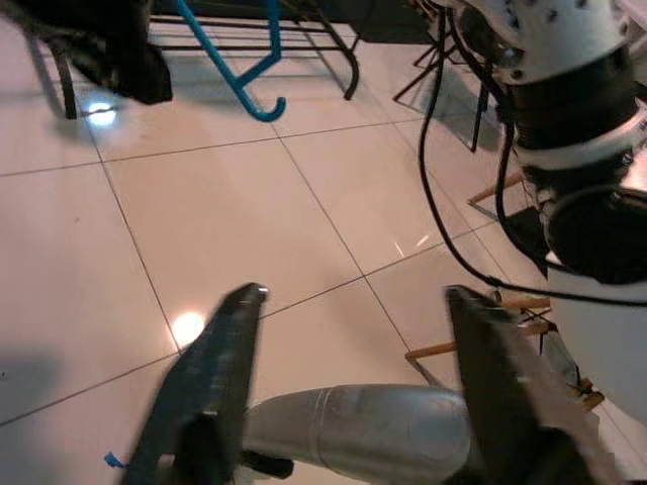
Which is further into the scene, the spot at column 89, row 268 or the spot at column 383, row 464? the spot at column 89, row 268
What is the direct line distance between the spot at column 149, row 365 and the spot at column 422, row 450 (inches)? approx. 25.0 inches
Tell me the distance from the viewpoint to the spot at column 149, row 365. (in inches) approx. 32.0 inches
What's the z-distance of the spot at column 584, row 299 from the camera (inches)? approx. 10.5 inches
